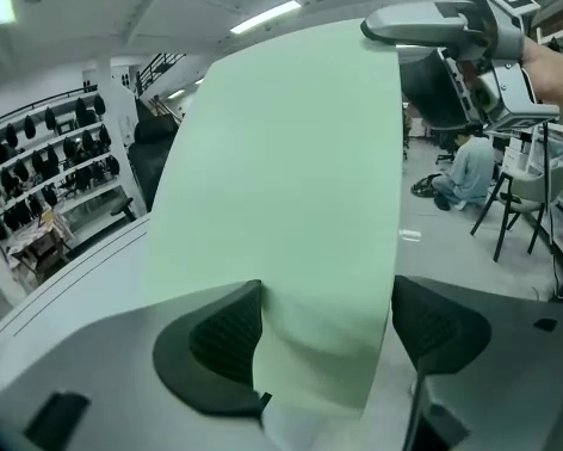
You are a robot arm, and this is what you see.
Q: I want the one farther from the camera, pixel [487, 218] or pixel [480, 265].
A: pixel [487, 218]
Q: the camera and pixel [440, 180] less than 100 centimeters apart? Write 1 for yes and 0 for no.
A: 0
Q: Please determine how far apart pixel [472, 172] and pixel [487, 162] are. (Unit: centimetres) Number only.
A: 16.2
